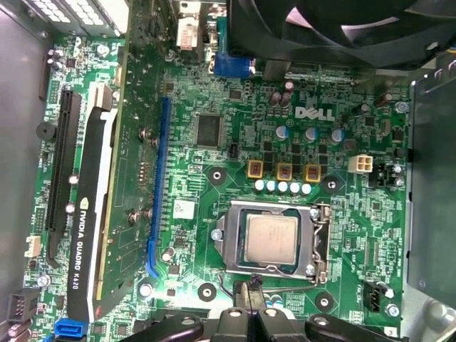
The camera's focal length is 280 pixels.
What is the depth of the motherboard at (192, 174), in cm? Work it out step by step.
Physical span: about 23.9 cm
Endpoints: (39, 168), (405, 184)
Span in pixels = sqrt((405 - 39)^2 + (184 - 168)^2) = 366 px
Depth = focal length * physical span / span in pixels = 280 * 23.9 / 366 = 18.3 cm
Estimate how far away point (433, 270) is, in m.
0.167
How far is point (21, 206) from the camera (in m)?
0.179
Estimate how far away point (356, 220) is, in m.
0.183
